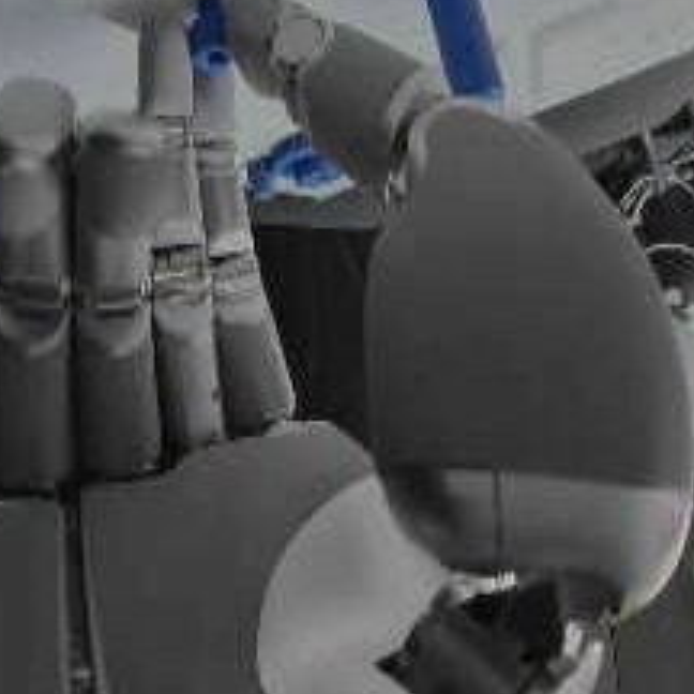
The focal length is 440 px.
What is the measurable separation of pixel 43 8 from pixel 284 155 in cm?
16.8

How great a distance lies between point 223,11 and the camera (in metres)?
0.094

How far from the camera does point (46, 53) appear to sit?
109 mm

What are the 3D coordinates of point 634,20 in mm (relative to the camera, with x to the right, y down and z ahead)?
(166, -129, 180)

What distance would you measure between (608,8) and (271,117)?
18.5cm

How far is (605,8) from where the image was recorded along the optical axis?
0.544 ft

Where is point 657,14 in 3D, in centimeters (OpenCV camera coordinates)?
(18.7, -13.5, 18.2)

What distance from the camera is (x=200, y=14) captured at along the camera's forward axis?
95 mm

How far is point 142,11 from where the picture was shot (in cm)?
9.3

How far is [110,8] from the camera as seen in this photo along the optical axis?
8.7cm

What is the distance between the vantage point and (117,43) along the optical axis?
0.378 feet

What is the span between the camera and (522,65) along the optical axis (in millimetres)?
218

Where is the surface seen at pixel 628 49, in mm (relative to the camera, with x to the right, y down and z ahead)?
(196, -142, 226)

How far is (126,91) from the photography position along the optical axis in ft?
0.466
